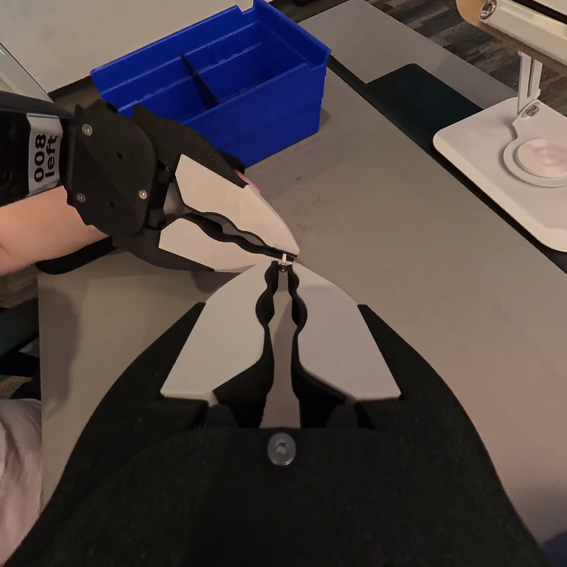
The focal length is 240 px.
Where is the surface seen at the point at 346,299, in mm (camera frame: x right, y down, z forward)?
(26, 7, 97)

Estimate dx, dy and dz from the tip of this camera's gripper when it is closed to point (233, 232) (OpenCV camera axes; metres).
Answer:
(-0.068, -0.060, 0.187)

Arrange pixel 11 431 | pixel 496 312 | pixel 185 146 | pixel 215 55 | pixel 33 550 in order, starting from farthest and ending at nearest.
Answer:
pixel 215 55 > pixel 11 431 > pixel 496 312 > pixel 185 146 > pixel 33 550

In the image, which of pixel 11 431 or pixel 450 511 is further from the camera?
pixel 11 431

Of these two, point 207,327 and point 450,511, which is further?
point 207,327

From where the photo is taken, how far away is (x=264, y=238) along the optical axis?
6.10 inches

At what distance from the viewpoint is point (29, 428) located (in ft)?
1.069

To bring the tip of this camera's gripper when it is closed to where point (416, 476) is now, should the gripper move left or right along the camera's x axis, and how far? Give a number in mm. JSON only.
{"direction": "right", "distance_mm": 26}

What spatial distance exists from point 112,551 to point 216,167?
0.500 feet

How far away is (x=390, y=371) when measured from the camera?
0.069m

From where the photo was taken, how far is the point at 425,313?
25.5 cm

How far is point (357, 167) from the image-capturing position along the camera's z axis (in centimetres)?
34.4

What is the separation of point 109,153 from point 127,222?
0.040m

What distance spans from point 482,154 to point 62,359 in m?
0.598

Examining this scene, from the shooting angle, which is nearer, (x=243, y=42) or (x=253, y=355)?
(x=253, y=355)

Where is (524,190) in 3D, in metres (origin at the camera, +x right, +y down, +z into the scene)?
(0.294, -0.114, 0.290)

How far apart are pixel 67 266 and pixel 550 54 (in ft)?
1.844

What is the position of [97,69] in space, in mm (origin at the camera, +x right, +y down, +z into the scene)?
(-271, -311, 346)

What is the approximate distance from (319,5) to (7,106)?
121.21 inches

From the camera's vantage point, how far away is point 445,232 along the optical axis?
287 millimetres

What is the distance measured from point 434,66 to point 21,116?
0.566 m

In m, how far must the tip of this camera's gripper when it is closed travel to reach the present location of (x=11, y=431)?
0.442

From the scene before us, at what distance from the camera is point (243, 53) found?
0.403m

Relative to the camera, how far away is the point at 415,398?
6.2 centimetres

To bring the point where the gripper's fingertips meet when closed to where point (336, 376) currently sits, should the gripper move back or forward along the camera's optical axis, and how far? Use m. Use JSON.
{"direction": "back", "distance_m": 0.076}

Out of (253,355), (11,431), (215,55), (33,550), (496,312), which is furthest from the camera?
(215,55)

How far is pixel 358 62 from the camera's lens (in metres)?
0.438
